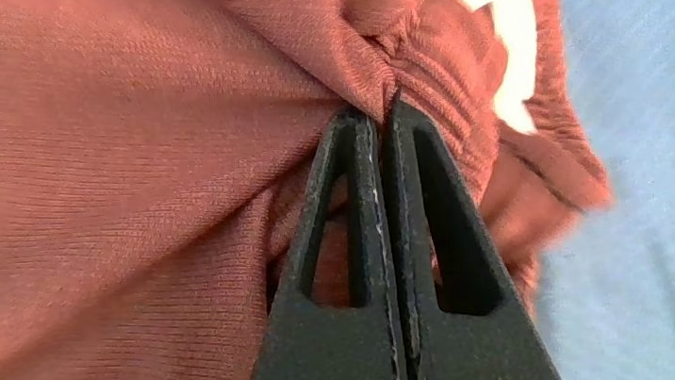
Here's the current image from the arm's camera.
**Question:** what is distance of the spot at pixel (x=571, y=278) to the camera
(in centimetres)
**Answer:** Around 29 cm.

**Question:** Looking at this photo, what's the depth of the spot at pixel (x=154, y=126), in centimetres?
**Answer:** The depth is 16 cm.

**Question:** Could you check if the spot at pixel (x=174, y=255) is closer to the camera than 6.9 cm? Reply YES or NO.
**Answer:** NO

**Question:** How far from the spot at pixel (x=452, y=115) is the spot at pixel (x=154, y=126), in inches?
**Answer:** About 3 in apart.

